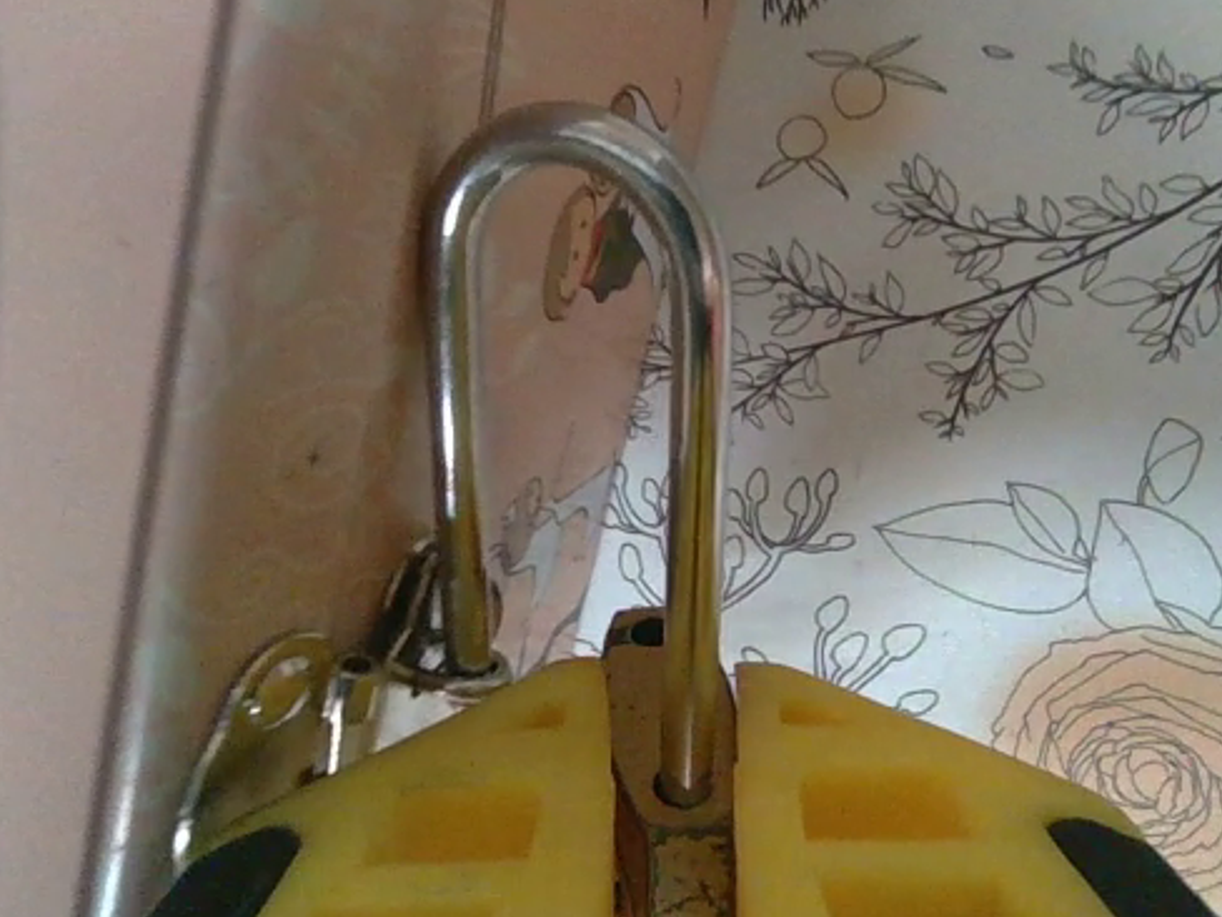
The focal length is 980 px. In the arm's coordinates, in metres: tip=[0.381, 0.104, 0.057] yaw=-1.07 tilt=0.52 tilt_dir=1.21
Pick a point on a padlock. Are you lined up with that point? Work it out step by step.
Padlock: at (639, 725)
Where the gripper would land: (777, 588)
Error right in the picture ≈ 0.001 m
Error up in the picture ≈ 0.004 m
Picture right, in the arm's axes = (cos(yaw), sin(yaw)) = (cos(-1.07), sin(-1.07)) = (0.480, -0.877)
Picture up, in the arm's axes = (-sin(yaw), cos(yaw)) = (0.877, 0.480)
Move = error right * picture right + error up * picture up = 0.001 * (0.480, -0.877) + 0.004 * (0.877, 0.480) = (0.004, 0.001) m
Target = tip + move = (0.381, 0.104) + (0.004, 0.001) = (0.385, 0.105) m
Length of the move = sqrt(0.004^2 + 0.001^2) = 0.004 m
Lined up (within 0.02 m)? 0.004 < 0.02, so yes
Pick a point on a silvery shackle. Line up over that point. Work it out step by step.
Silvery shackle: at (702, 372)
Where the gripper would land: (777, 588)
Error right in the picture ≈ 0.008 m (measured parallel to the ground, though from here the point appears left of the landing spot)
Error up in the picture ≈ 0.034 m
Picture right, in the arm's axes = (cos(yaw), sin(yaw)) = (cos(-1.07), sin(-1.07)) = (0.480, -0.877)
Picture up, in the arm's axes = (-sin(yaw), cos(yaw)) = (0.877, 0.480)
Move = error right * picture right + error up * picture up = 0.008 * (0.480, -0.877) + 0.034 * (0.877, 0.480) = (0.034, 0.009) m
Target = tip + move = (0.381, 0.104) + (0.034, 0.009) = (0.415, 0.113) m
Length of the move = sqrt(0.034^2 + 0.009^2) = 0.035 m
Lined up before the move (within 0.02 m)? 0.035 >= 0.02, so no
